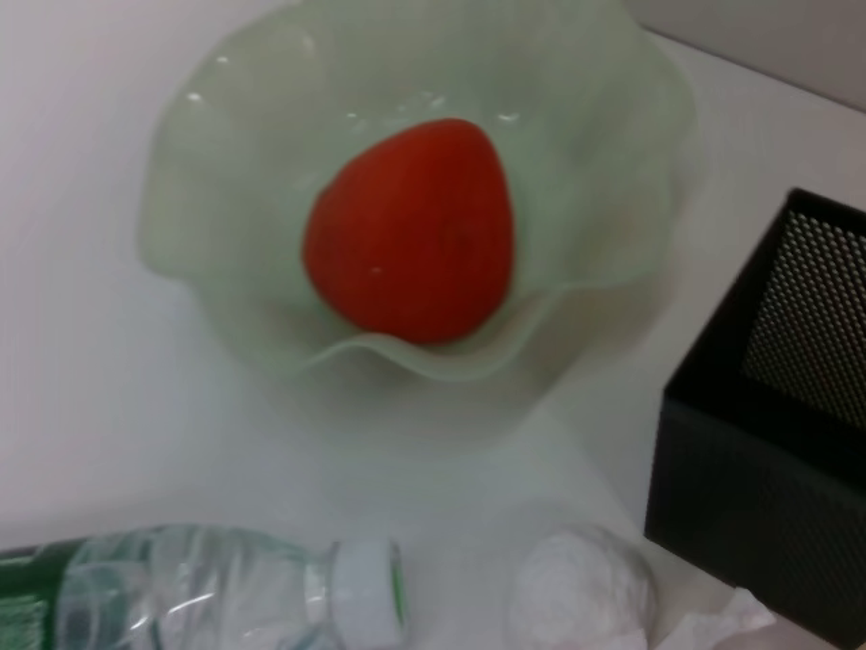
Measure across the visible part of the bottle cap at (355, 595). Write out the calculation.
Real size ~ 2.2 cm
Edge pixels: (330, 595), (402, 595)
Apparent size = 402 - 330 = 72 px
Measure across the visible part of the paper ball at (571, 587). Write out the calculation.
Real size ~ 4.6 cm
Edge pixels: (512, 587), (654, 587)
Apparent size = 654 - 512 = 142 px
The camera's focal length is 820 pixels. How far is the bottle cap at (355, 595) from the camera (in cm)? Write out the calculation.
Depth = focal length * real size / apparent size = 820 * 2.2 / 72 = 25.1 cm
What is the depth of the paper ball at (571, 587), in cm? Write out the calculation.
Depth = focal length * real size / apparent size = 820 * 4.6 / 142 = 26.6 cm
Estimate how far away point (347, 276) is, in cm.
29.0
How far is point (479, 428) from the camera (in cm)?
31.1
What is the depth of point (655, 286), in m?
0.332
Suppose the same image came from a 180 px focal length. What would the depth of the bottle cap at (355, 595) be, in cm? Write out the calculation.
Depth = focal length * real size / apparent size = 180 * 2.2 / 72 = 5.5 cm
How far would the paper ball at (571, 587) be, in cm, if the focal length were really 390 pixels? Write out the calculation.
Depth = focal length * real size / apparent size = 390 * 4.6 / 142 = 12.6 cm
